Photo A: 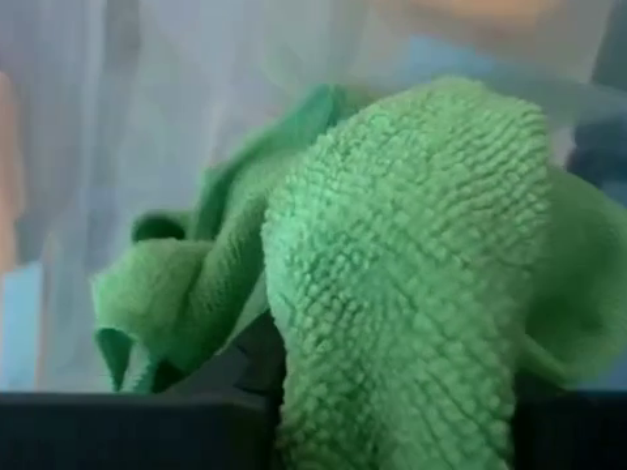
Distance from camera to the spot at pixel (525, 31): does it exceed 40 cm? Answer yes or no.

No

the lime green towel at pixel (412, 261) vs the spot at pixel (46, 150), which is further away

spot at pixel (46, 150)

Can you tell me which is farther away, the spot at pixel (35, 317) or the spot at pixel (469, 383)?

spot at pixel (35, 317)

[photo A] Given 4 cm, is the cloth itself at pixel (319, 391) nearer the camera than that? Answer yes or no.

No

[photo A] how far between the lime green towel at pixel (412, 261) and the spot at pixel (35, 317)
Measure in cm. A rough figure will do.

22

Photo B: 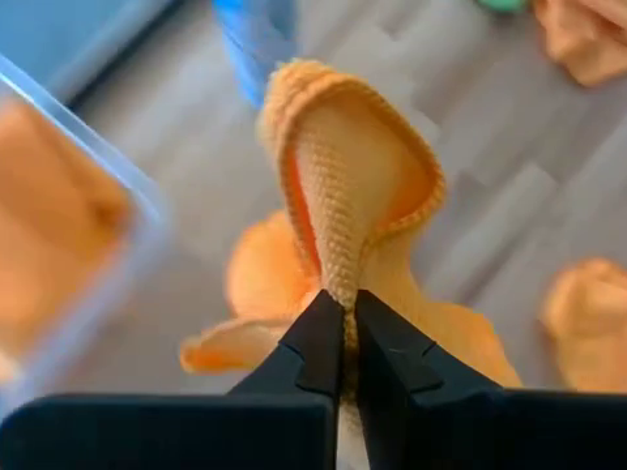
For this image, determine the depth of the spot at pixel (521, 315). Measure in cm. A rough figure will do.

38

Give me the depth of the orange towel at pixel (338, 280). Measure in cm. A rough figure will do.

10

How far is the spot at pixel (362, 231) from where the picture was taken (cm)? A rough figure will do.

11

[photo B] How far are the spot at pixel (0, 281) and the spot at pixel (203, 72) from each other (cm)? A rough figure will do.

27

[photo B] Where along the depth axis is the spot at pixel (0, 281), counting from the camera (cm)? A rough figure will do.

26

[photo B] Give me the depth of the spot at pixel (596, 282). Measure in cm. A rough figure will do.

37

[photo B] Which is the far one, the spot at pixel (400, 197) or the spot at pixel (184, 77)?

spot at pixel (184, 77)

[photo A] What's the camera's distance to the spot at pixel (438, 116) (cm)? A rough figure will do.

7

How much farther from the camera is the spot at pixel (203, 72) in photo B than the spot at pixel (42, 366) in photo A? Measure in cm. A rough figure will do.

20

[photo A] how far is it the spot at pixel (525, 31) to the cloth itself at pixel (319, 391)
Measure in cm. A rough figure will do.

20

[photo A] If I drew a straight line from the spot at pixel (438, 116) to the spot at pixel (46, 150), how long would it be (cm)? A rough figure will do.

20

